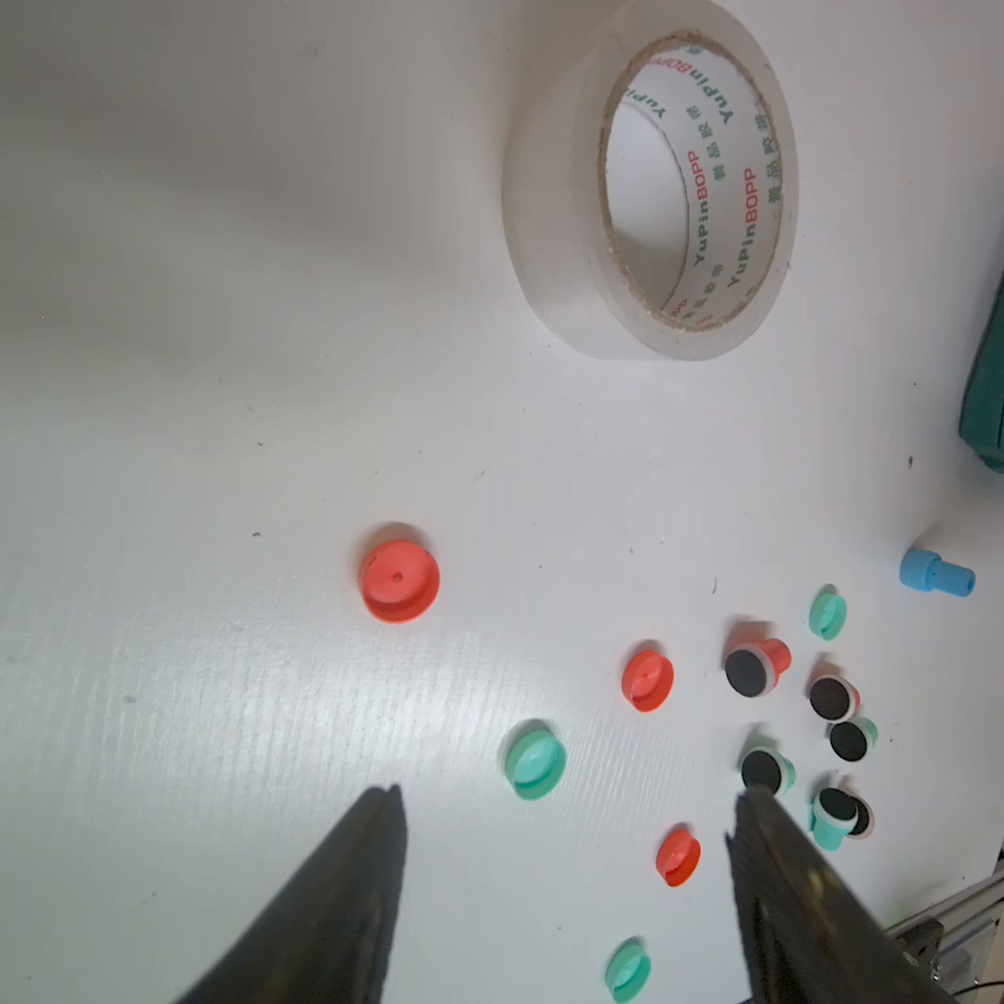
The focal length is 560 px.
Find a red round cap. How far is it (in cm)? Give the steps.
Location: (401, 570)
Edges: (399, 540), (399, 622)
Span in pixels = 622 − 540 = 82 px
Real span ≈ 2.7 cm
Depth = focal length × real span ÷ span in pixels = 560 × 2.7 ÷ 82 = 18.4 cm
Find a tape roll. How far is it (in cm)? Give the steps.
Location: (674, 85)
Edges: (504, 179), (796, 179)
Span in pixels = 796 − 504 = 292 px
Real span ≈ 10.2 cm
Depth = focal length × real span ÷ span in pixels = 560 × 10.2 ÷ 292 = 19.6 cm
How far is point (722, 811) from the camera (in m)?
0.33
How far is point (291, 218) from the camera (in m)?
0.16
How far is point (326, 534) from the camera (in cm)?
18.1
